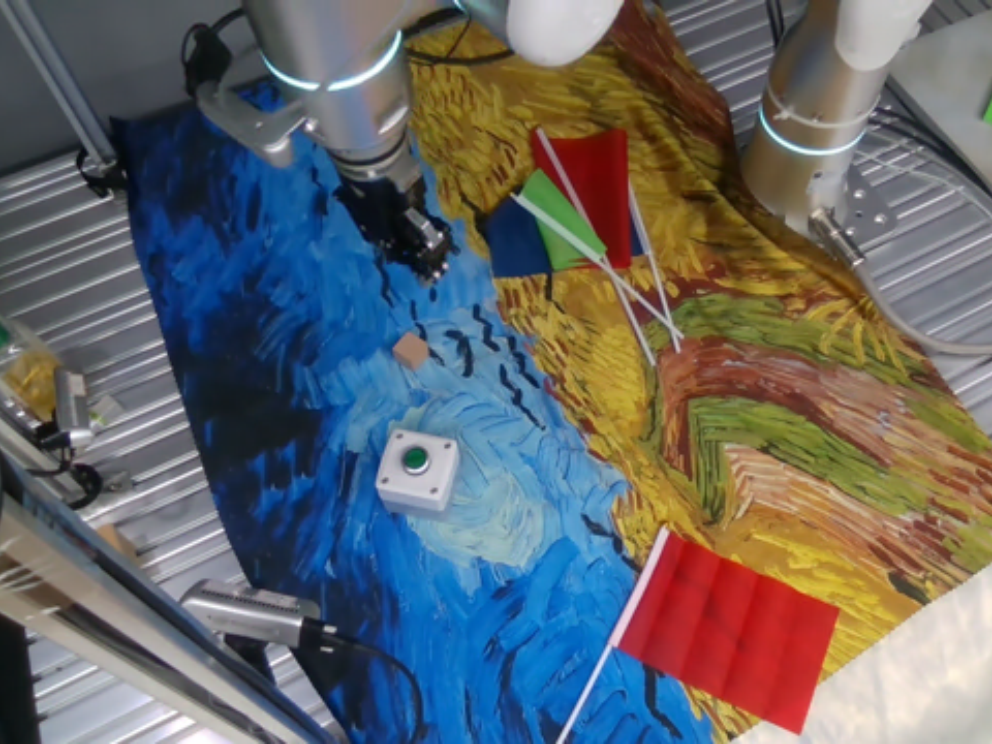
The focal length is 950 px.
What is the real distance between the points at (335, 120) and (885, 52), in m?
0.577
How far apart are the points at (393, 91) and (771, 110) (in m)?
0.528
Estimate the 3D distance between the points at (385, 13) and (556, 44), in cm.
12.6
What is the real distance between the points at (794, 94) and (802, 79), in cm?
2.3
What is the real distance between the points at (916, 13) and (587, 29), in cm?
46.4
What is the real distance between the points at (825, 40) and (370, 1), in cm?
51.9
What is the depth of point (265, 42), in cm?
64.0
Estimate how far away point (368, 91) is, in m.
0.684
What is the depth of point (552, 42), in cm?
61.2
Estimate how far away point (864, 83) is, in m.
0.997
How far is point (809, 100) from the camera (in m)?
1.023
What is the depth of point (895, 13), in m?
0.909
